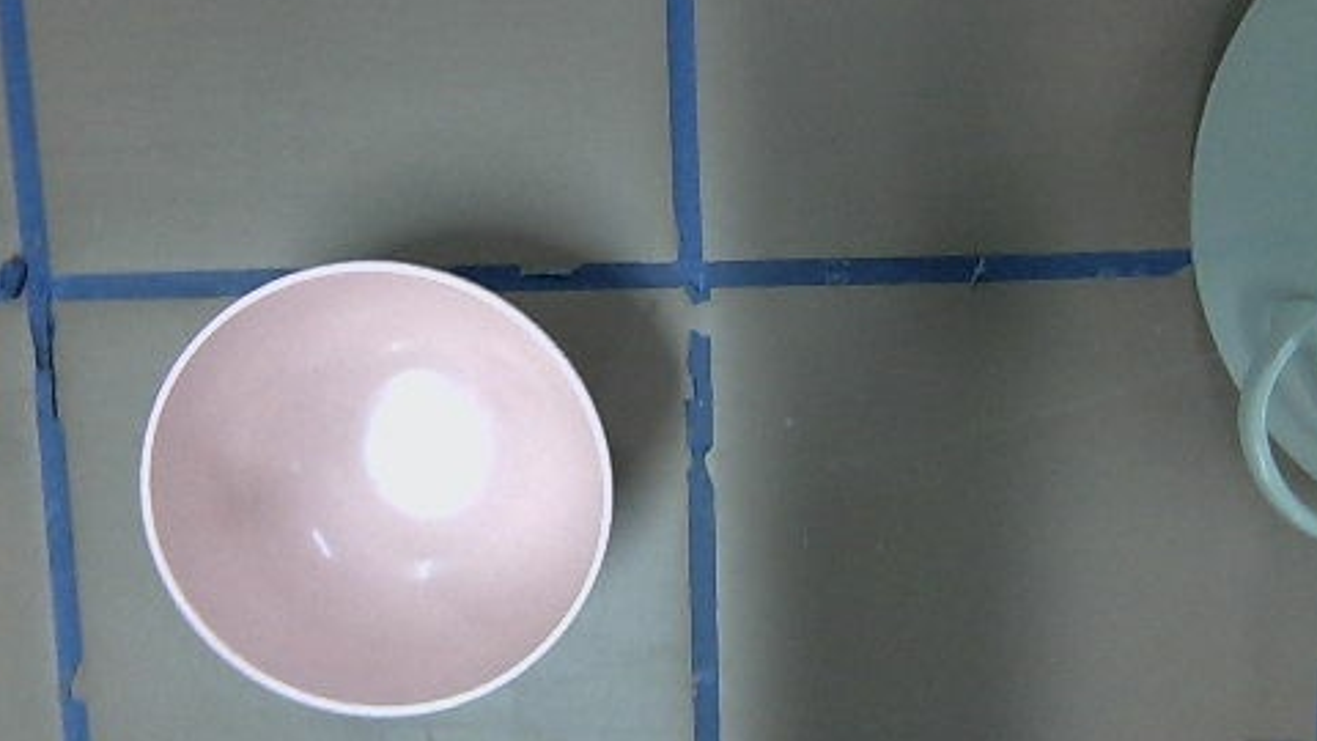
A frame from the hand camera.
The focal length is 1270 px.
Give me the width of the pink bowl at 374,465, please. I need it in cm. No need to be exact.
Answer:
15
Guess how far the pink bowl at 374,465 is from the lens. I need it in cm. No need to be exact.
Answer:
47
